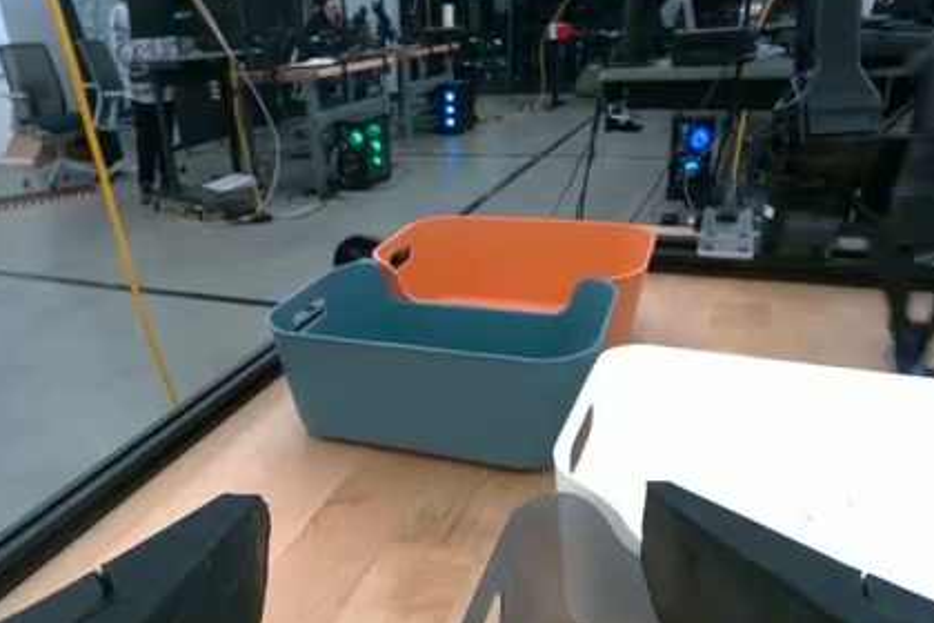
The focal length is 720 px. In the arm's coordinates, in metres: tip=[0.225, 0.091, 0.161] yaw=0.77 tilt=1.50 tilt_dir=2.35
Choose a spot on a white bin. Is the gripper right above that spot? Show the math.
White bin: at (921, 475)
Going straight down, the gripper lands: below the picture
Offset right in the picture ≈ 0.231 m
Offset up in the picture ≈ 0.197 m
Picture right, in the arm's axes = (cos(yaw), sin(yaw)) = (cos(0.77), sin(0.77)) = (0.718, 0.696)
Picture up, in the arm's axes = (-sin(yaw), cos(yaw)) = (-0.696, 0.718)
Move = offset right × picture right + offset up × picture up = 0.231 × (0.718, 0.696) + 0.197 × (-0.696, 0.718) = (0.029, 0.302) m
Target = tip + move = (0.225, 0.091) + (0.029, 0.302) = (0.254, 0.393) m
Distance to move = √(0.029² + 0.302²) = 0.303 m
Lined up (within 0.02 m)? 0.303 ≥ 0.02, so no
